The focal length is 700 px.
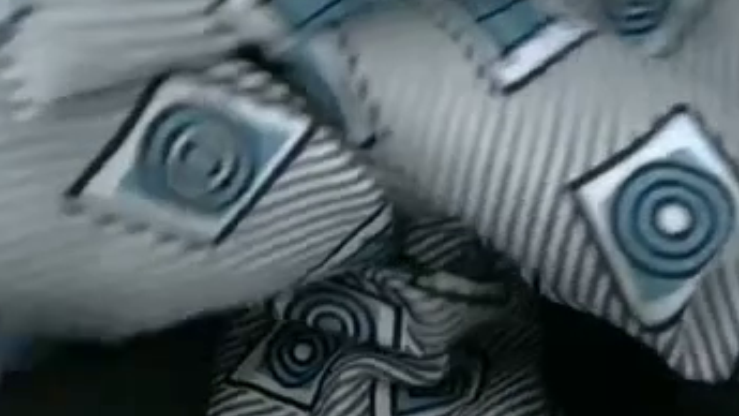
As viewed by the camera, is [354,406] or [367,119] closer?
[367,119]

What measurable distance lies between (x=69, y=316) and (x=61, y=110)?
0.075 feet

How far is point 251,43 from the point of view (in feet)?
0.227

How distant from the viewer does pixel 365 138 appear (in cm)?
7.3

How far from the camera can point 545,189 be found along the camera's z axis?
0.070m

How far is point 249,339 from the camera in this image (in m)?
0.104

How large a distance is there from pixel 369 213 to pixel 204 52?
25 mm

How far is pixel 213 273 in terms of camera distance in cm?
7.4

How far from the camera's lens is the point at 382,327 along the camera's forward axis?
10.1 cm

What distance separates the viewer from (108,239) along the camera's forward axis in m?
0.069

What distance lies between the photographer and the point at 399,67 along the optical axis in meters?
0.072

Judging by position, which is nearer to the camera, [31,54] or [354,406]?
[31,54]

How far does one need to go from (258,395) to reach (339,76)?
5.2 centimetres

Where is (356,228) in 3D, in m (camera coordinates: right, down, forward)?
(-0.002, 0.002, 0.077)

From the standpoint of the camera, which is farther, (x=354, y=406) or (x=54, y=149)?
(x=354, y=406)

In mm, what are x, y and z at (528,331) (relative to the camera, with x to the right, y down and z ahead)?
(23, 18, 106)

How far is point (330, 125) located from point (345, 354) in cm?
4.2

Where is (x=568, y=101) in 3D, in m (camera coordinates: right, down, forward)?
(0.020, -0.011, 0.071)

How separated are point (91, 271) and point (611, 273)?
5.3cm

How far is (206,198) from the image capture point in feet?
0.230
